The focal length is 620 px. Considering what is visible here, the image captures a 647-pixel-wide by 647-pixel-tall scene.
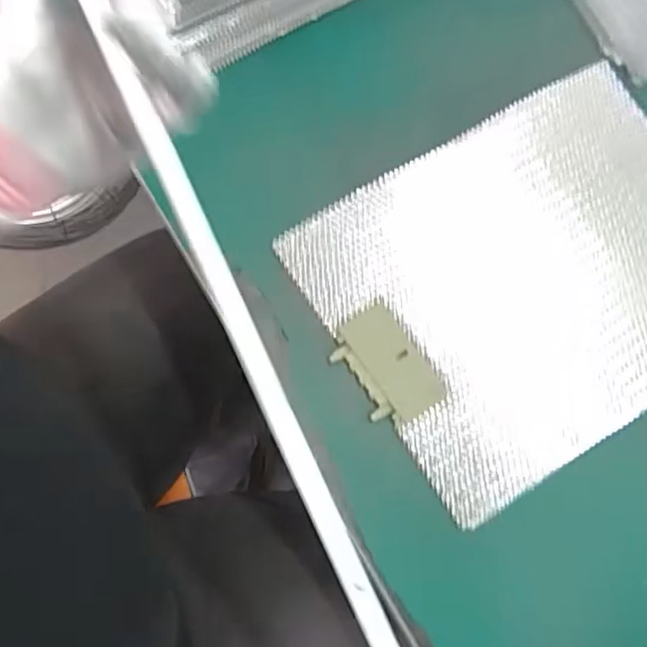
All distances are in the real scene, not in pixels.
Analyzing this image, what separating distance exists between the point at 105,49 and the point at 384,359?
281mm

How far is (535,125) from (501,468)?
276mm

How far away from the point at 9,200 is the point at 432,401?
1.003ft

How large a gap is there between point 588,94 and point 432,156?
0.15 m

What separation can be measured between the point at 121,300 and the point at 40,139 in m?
0.33

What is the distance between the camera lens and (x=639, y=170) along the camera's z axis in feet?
1.76

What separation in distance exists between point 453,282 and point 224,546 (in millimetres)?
290

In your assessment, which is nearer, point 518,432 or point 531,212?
point 518,432

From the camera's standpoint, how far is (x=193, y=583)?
1.596 ft

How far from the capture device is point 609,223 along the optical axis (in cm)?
51.2

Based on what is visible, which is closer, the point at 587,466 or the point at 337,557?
the point at 337,557

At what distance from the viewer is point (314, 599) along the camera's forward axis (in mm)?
499

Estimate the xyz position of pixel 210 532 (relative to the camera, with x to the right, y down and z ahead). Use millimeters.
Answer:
(-100, 184, 522)

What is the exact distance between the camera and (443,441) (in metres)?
0.45

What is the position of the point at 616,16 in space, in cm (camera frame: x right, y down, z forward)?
(24.5, -25.9, 57.2)

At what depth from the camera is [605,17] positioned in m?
0.58

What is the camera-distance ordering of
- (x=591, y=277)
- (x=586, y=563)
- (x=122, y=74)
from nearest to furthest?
(x=122, y=74) < (x=586, y=563) < (x=591, y=277)

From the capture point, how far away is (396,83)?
61.9cm

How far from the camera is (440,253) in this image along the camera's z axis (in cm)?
49.3

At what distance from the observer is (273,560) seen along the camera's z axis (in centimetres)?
51.3

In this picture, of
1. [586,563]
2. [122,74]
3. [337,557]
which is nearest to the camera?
[122,74]

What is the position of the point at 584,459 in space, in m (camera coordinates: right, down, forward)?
(0.183, 0.098, 0.456)

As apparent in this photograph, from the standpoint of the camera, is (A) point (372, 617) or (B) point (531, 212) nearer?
(A) point (372, 617)
